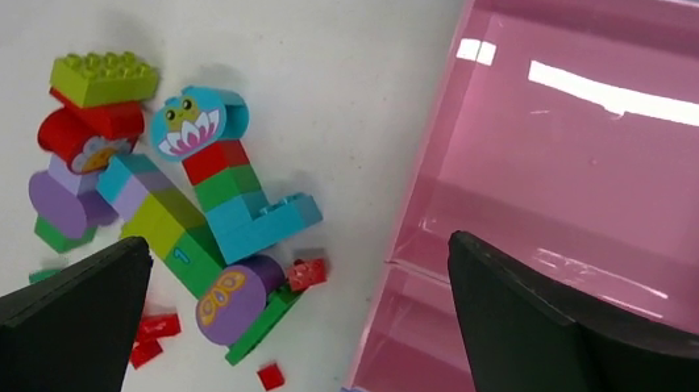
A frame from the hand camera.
between the red plastic brick at (227, 154) and the yellow-green lego at (95, 79), the one farther from the fingertips is the yellow-green lego.
The gripper is, relative to the pink plastic bin at (578, 149) in this image, on the left.
In image terms, the vertical direction the yellow-green lego at (95, 79) must move to reach the pink plastic bin at (578, 149) is down.
